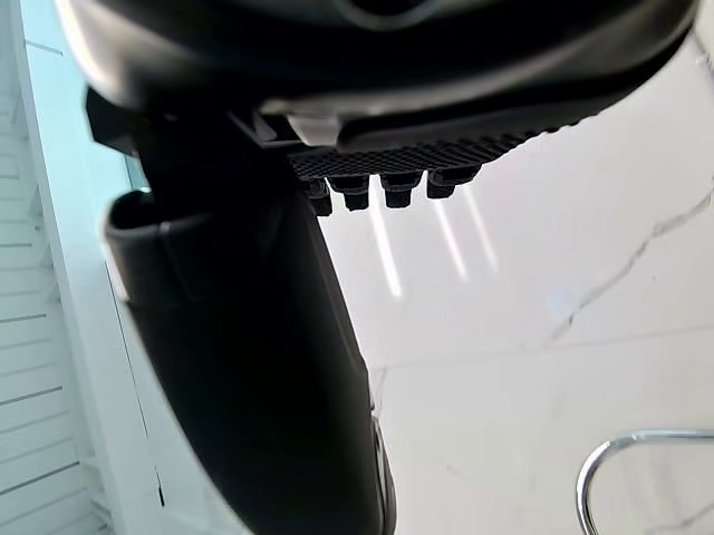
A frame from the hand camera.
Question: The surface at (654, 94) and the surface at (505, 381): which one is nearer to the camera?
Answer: the surface at (654, 94)

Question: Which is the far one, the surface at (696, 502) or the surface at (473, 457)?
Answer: the surface at (473, 457)

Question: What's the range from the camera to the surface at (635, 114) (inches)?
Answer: 20.5 in

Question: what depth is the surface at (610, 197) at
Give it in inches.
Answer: 21.5 in

